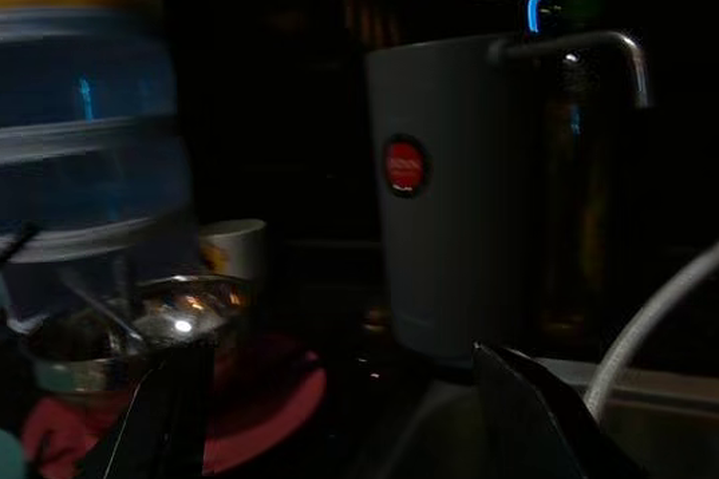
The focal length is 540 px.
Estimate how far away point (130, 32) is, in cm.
51.4
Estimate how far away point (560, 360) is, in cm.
42.5
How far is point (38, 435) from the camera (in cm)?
36.0
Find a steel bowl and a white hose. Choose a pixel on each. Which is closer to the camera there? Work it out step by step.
Steel bowl: pixel (60, 349), depth ≈ 39.1 cm
White hose: pixel (694, 273), depth ≈ 30.9 cm
Compare the depths: 30.9 < 39.1
Closer: white hose
